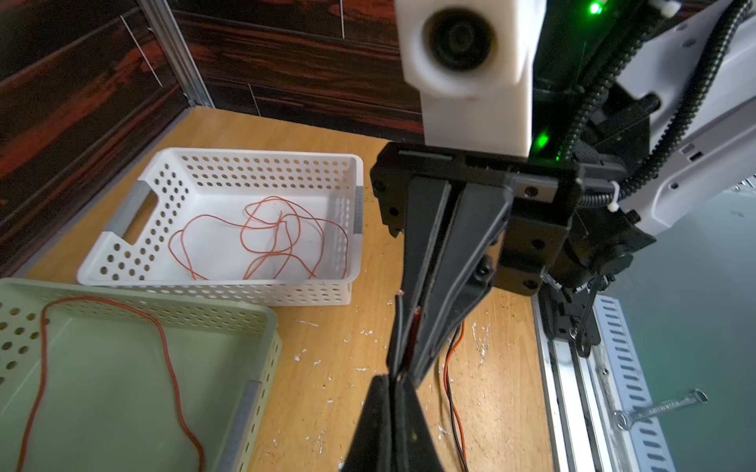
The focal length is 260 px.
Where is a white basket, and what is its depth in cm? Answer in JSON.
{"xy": [201, 181], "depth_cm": 42.6}
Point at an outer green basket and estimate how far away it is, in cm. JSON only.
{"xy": [106, 425], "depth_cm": 27.4}
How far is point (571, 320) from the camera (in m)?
0.362
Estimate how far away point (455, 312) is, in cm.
12.7
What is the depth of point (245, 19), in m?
0.490
